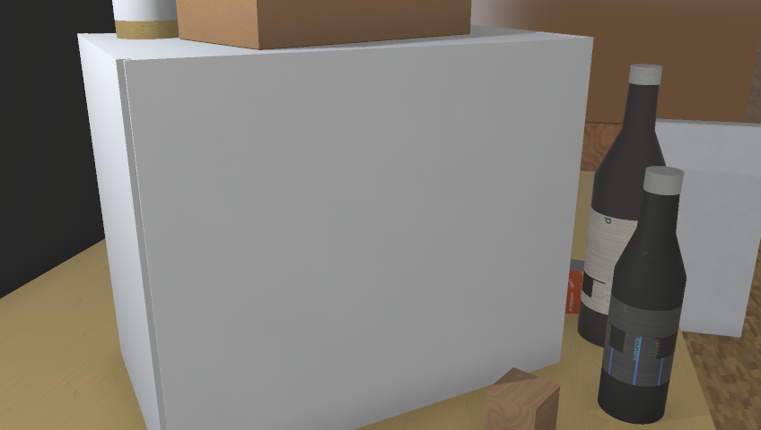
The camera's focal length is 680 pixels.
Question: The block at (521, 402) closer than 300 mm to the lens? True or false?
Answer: false

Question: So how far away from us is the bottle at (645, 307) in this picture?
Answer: roughly 584 mm

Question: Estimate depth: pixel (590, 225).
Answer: roughly 735 mm

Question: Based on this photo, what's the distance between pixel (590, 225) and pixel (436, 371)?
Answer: roughly 241 mm

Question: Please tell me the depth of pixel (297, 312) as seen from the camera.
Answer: roughly 547 mm

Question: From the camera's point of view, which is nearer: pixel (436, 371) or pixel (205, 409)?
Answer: pixel (205, 409)

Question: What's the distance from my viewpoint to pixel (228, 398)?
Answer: roughly 540 mm

